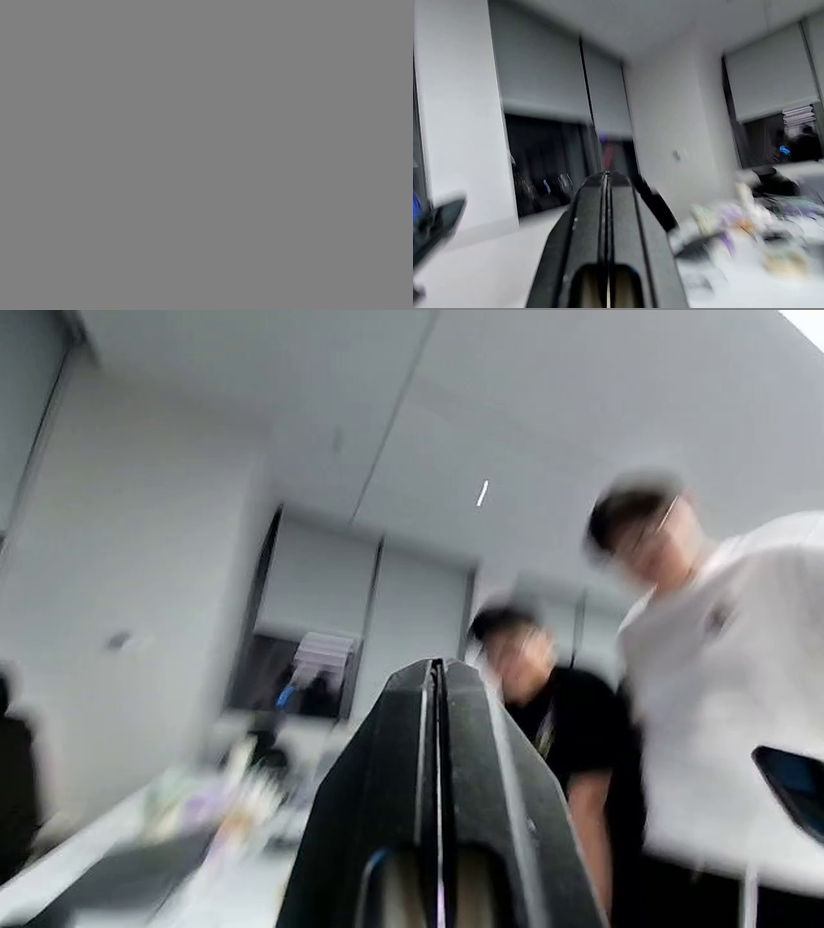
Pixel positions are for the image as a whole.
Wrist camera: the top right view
Distance of the white table near (x=773, y=286) from the lens? Measure in centimeters. Leave out the unit. 60.8
What's the depth of the spot at (x=752, y=234) in this frame? Measure in centimeters. Leave out the unit. 104.8
Check: the spot at (x=588, y=206) nearer than 10 cm to camera? yep
